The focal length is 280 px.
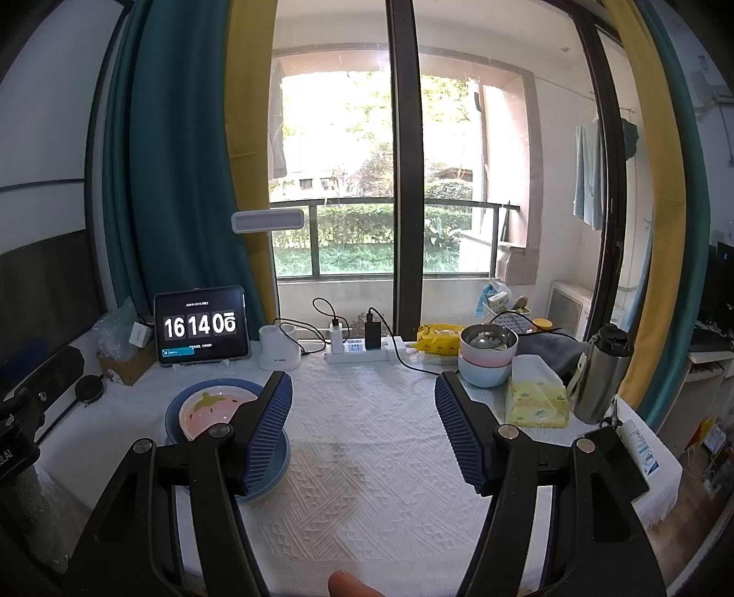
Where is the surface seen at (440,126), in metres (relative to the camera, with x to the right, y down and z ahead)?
(0.606, -1.360, 1.851)

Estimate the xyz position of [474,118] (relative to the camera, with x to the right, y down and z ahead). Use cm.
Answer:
(89.5, -146.3, 181.2)

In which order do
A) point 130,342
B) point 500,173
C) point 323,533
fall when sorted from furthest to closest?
1. point 500,173
2. point 130,342
3. point 323,533

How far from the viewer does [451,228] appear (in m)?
2.201

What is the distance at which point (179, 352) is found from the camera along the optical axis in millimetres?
573

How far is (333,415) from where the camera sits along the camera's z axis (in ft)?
1.541

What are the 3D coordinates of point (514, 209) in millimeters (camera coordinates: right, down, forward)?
(1313, -789, 2113)

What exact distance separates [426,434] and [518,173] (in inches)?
92.68

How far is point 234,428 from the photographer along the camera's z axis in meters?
0.078

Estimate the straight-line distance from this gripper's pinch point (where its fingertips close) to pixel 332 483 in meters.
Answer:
0.299

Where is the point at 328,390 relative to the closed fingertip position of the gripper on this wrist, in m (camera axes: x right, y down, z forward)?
(-0.070, 0.143, 0.411)

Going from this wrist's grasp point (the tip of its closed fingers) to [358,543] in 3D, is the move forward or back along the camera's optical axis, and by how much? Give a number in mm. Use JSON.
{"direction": "forward", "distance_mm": 109}

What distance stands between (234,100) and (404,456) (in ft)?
2.546

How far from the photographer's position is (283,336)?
63.4 centimetres

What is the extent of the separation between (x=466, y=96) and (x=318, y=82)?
5.399 ft

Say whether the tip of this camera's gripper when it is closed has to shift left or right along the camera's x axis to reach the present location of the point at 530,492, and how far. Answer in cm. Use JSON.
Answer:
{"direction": "right", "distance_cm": 4.1}

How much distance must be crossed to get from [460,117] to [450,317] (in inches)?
64.36

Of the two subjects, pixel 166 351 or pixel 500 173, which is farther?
pixel 500 173

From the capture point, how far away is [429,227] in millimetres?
2184

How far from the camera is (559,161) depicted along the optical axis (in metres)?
1.785

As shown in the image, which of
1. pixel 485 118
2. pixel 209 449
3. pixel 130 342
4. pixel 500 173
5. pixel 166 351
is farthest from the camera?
pixel 500 173

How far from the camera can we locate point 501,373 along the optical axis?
47.1cm

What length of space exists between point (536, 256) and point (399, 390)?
2.177 m

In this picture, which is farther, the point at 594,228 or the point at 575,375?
the point at 594,228

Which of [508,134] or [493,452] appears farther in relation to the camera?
[508,134]

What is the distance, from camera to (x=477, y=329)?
55.4cm

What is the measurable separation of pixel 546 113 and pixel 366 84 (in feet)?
6.493
